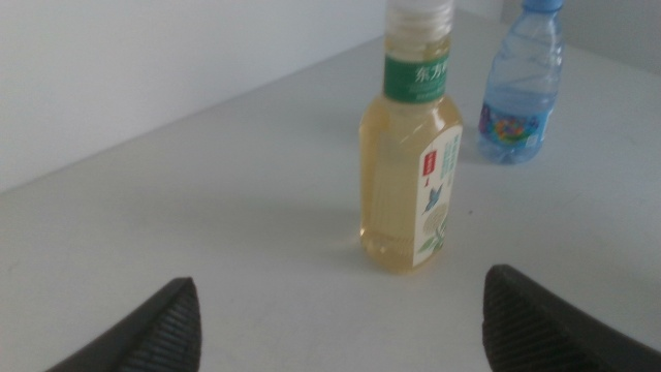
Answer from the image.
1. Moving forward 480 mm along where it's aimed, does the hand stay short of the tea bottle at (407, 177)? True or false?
False
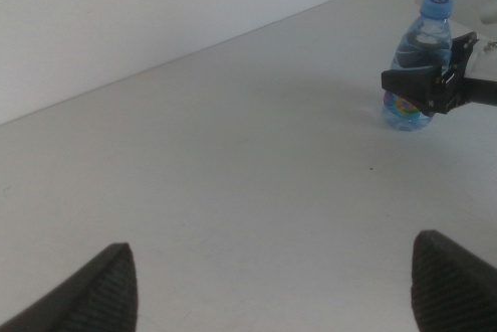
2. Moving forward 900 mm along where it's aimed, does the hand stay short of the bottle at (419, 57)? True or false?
False
